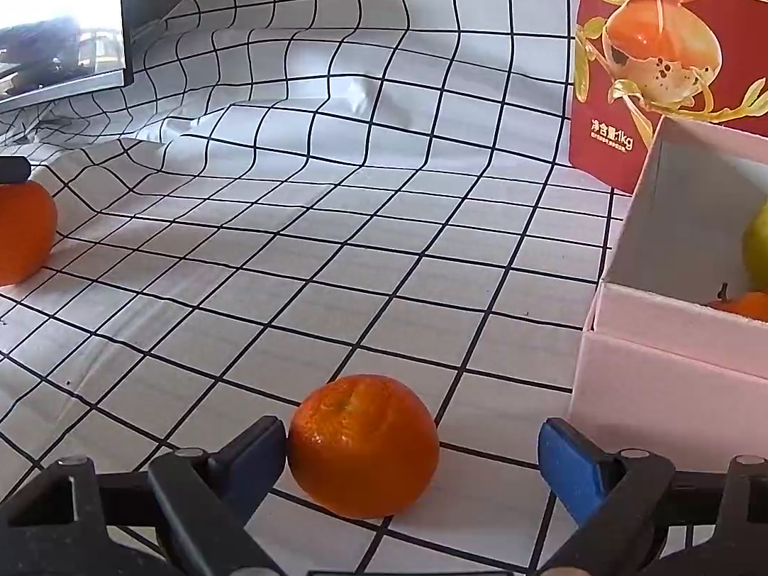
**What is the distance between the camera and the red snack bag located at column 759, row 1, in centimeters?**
Around 21.1 cm

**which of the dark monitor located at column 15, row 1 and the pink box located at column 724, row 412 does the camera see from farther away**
The dark monitor

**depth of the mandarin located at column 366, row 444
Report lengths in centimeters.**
Around 12.1 cm

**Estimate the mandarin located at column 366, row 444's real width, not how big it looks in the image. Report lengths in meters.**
Around 0.038 m

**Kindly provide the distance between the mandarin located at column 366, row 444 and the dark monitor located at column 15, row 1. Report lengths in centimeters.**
Around 63.6 cm

